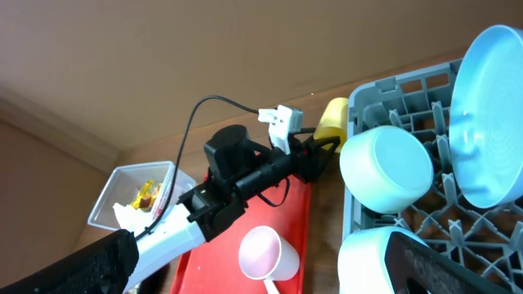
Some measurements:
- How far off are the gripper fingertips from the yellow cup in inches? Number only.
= 16.0
